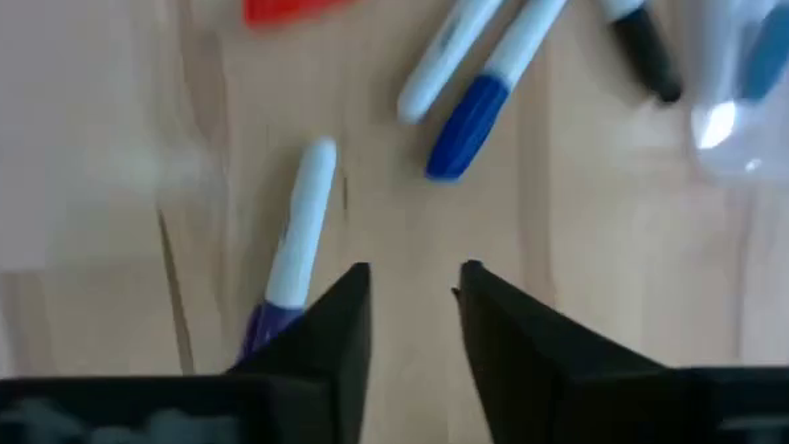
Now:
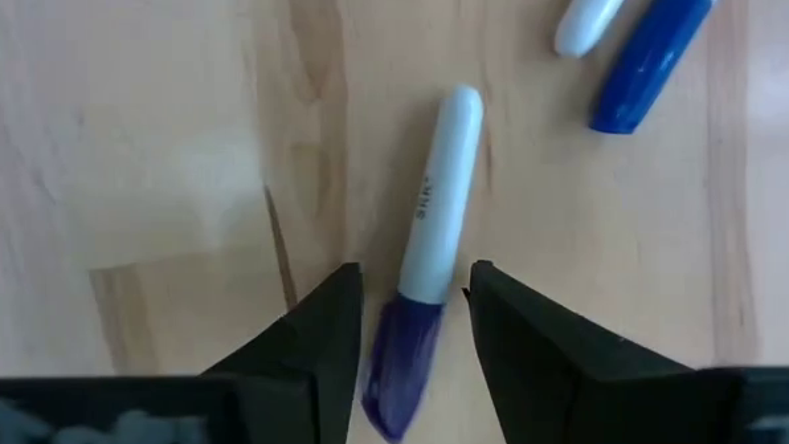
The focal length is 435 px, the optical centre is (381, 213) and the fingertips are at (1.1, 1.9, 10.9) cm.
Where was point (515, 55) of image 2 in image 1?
[368, 116]
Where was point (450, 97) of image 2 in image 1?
[313, 146]
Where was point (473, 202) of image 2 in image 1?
[329, 227]
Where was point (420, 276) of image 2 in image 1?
[283, 287]
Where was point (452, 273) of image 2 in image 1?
[308, 286]
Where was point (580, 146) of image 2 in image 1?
[419, 190]
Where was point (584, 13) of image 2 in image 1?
[417, 93]
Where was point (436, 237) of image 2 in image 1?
[297, 257]
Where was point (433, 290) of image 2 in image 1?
[293, 299]
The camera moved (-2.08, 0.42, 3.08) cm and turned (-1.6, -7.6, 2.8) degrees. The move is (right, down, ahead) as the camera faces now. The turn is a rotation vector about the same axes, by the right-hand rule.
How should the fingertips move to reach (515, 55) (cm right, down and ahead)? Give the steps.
Match in image 1: (368, 116)
Lens distortion: small
With the camera's turn undone = (368, 116) rotated by (1.6, 7.6, -2.8) degrees = (421, 102)
Shift in x = 421 - 515 = -94 px
Pixels from centre = 421 - 381 = 40 px
Depth = (focal length * move right - pixels from centre * move ahead) / shift = (435 * (-2.08) - 40 * 3.08) / (-94) = (-904.8 - 123.2) / (-94) = -1028 / (-94) = 10.9 cm
Right of the camera = (x - centre x) * depth / focal length = (515 - 381) * 10.9 / 435 = 3.4 cm
Down from the camera = (y - centre y) * depth / focal length = (55 - 213) * 10.9 / 435 = -4.0 cm
From the fingertips = (right, down, depth) - fingertips = (3.4, -4.0, 10.9) - (1.1, 1.9, 10.9) = (2.3, -5.9, 0.0) cm
Between the fingers? no
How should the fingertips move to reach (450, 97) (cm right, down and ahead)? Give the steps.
Match in image 1: (313, 146)
Lens distortion: small
With the camera's turn undone = (313, 146) rotated by (1.6, 7.6, -2.8) degrees = (368, 136)
Shift in x = 368 - 450 = -82 px
Pixels from centre = 368 - 381 = -13 px
Depth = (focal length * move right - pixels from centre * move ahead) / shift = (435 * (-2.08) - (-13) * 3.08) / (-82) = (-904.8 - (-40.04)) / (-82) = -864.76 / (-82) = 10.5 cm
Right of the camera = (x - centre x) * depth / focal length = (450 - 381) * 10.5 / 435 = 1.7 cm
Down from the camera = (y - centre y) * depth / focal length = (97 - 213) * 10.5 / 435 = -2.8 cm
From the fingertips = (right, down, depth) - fingertips = (1.7, -2.8, 10.5) - (1.1, 1.9, 10.9) = (0.6, -4.7, -0.4) cm
Between the fingers? no
